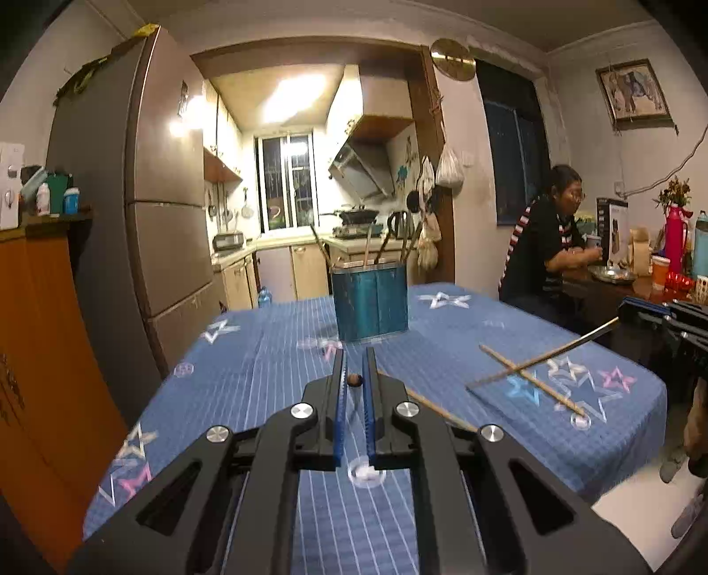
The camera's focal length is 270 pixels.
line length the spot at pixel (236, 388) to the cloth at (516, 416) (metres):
0.4
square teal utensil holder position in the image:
(370, 305)
